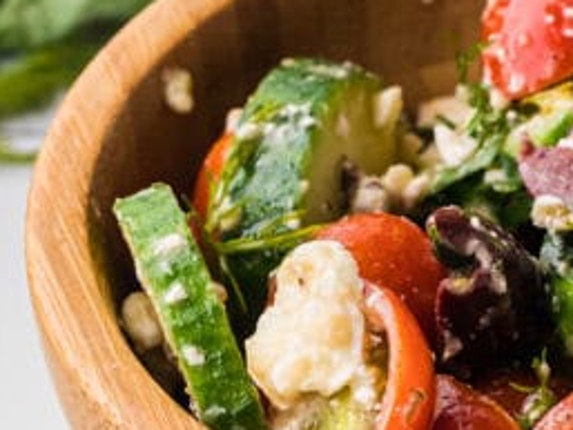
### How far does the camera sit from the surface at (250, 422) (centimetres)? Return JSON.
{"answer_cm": 59.8}

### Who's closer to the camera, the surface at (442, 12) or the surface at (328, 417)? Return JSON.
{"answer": "surface at (328, 417)"}

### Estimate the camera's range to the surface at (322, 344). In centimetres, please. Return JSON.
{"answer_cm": 59.3}

